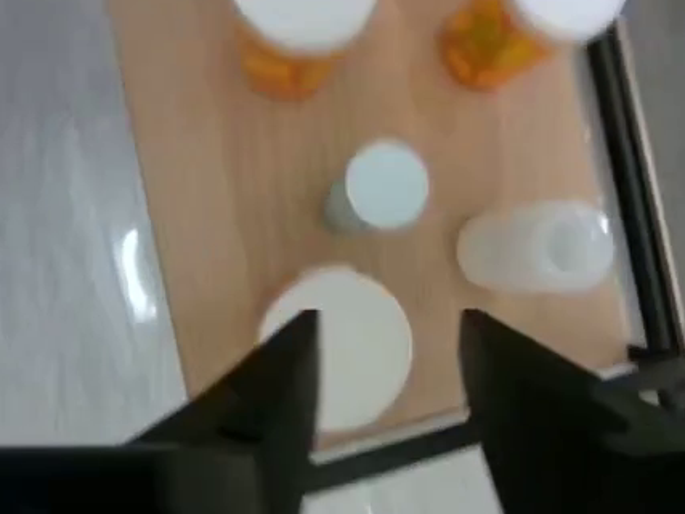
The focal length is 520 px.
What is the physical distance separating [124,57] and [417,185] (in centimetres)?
12.5

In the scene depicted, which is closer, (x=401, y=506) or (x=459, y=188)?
(x=459, y=188)

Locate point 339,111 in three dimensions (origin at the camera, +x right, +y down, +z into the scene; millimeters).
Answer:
(-1, -59, 213)

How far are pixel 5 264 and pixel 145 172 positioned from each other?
187 millimetres

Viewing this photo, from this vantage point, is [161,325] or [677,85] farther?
[677,85]

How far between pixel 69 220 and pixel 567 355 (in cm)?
29.6

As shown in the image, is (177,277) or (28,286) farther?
(28,286)

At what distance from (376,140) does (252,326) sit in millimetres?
90

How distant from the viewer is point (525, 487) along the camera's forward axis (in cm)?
7.7

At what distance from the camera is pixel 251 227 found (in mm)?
202

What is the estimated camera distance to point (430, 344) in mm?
214

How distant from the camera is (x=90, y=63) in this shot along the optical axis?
1.115 feet

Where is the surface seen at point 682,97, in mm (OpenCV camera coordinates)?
(1073, -503, 1607)

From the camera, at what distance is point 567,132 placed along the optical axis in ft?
0.78

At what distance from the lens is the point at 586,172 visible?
0.783 ft

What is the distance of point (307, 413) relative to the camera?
88 millimetres

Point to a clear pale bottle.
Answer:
(539,251)

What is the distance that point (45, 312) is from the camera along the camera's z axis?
12.84 inches
